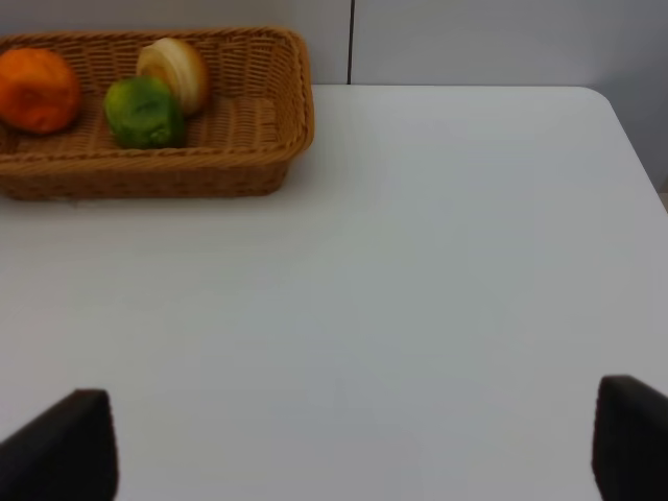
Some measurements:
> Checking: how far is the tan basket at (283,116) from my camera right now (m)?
0.595
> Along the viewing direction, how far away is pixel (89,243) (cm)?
51.4
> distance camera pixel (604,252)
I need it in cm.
51.9
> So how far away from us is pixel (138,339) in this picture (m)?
0.450
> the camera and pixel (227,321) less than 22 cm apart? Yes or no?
no
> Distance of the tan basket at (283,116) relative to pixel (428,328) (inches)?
10.1
